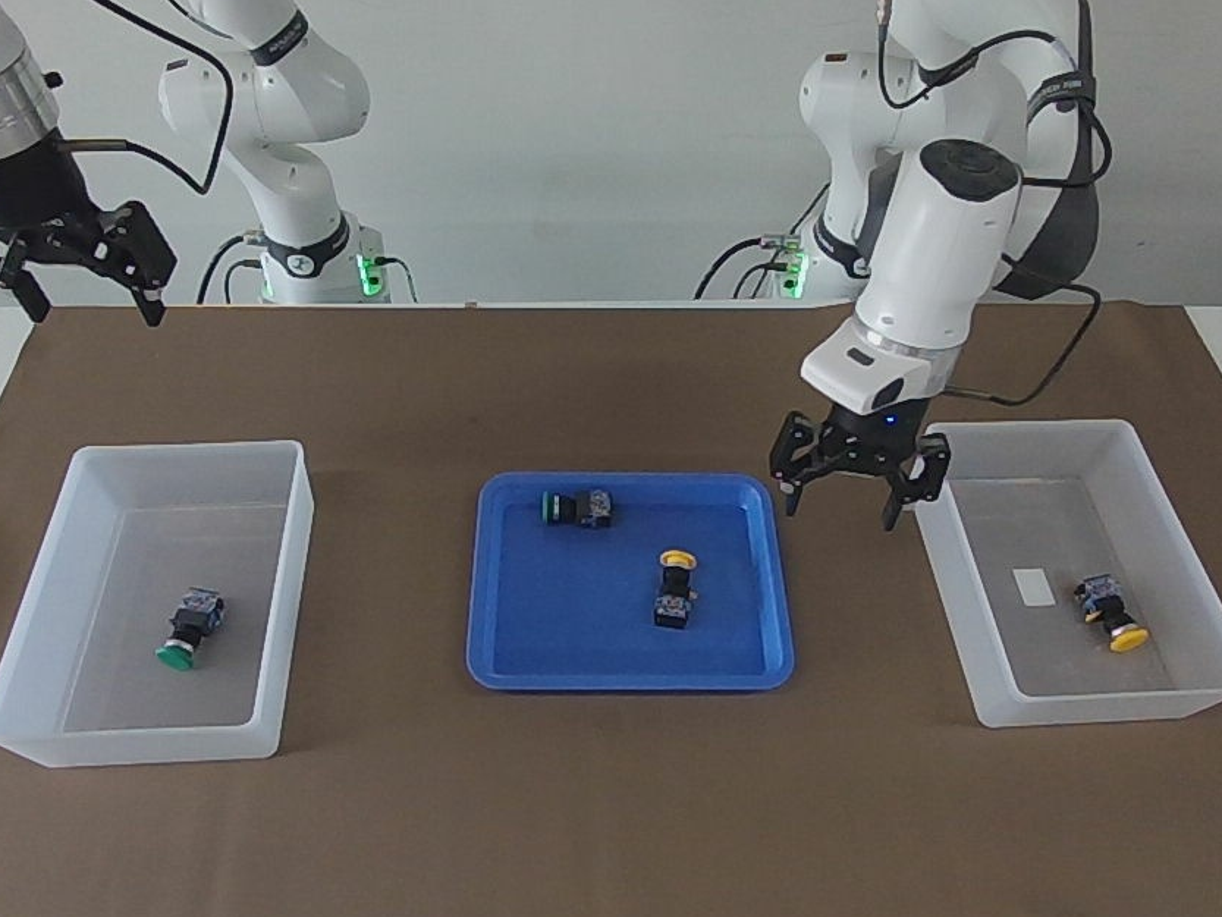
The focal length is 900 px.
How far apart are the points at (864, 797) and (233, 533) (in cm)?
72.6
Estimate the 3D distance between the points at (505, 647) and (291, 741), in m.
0.227
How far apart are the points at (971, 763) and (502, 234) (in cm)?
144.5
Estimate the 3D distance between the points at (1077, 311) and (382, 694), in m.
1.052
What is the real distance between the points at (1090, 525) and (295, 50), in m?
1.083
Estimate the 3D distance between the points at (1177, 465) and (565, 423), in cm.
75.2
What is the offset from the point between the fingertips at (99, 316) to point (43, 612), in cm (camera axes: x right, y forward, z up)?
-14.1, 15.9, -25.8
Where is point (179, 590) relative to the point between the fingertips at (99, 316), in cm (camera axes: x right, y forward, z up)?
-5.2, 25.2, -24.8
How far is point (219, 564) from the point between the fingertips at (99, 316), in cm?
35.9
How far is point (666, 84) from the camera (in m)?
1.667
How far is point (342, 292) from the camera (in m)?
1.349
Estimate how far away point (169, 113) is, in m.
1.093
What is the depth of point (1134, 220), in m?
1.969
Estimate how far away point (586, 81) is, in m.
1.655
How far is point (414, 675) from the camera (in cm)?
92.3
